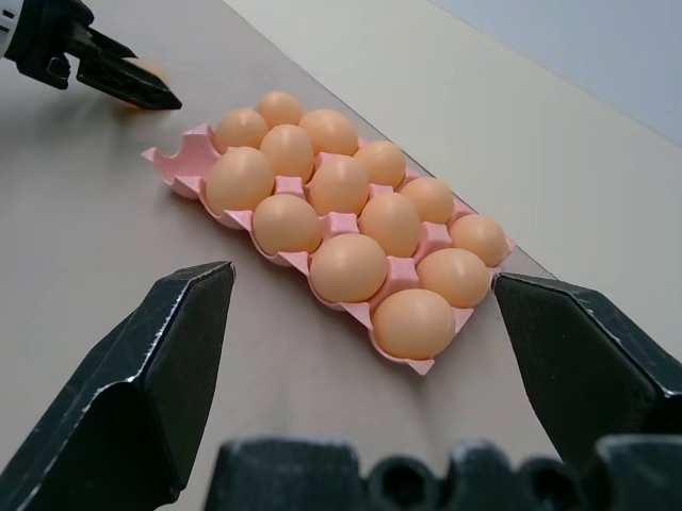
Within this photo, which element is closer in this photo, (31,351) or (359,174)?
(31,351)

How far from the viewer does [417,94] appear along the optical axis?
51.3cm

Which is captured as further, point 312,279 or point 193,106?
point 193,106

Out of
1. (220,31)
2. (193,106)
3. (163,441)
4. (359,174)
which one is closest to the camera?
(163,441)

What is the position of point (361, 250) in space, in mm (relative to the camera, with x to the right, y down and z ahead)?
(15, -2, 233)

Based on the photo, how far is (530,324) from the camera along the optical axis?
0.285 ft

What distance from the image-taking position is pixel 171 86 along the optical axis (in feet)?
1.330

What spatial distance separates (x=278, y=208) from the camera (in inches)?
9.67

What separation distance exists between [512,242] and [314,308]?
149mm

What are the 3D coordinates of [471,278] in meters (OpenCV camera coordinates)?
(0.080, 0.014, 0.246)

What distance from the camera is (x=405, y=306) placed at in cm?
22.5

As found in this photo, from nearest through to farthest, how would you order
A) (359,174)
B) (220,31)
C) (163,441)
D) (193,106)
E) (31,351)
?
(163,441), (31,351), (359,174), (193,106), (220,31)

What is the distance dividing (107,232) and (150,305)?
0.235 metres

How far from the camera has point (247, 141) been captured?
0.994 feet

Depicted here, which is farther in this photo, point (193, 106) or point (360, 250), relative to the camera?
point (193, 106)

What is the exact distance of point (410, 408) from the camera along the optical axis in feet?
0.756

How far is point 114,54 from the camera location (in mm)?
312

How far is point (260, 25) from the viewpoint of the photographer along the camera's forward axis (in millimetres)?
565

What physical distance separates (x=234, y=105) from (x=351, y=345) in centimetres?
27.2

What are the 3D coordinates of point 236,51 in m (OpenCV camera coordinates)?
(-0.116, -0.238, 0.492)

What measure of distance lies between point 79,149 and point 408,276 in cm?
26.7

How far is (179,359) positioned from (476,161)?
41.8cm

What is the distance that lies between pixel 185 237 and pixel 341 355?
0.428 ft
